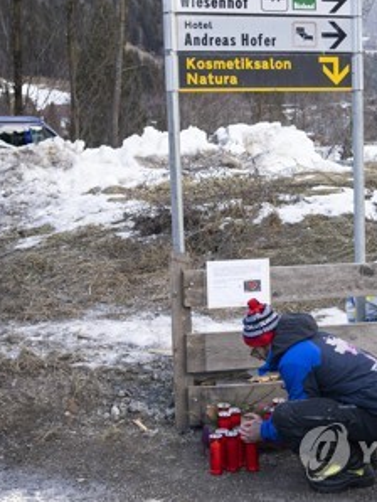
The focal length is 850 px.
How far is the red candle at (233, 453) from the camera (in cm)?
496.5
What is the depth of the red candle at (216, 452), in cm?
493.0
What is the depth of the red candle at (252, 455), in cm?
497.7
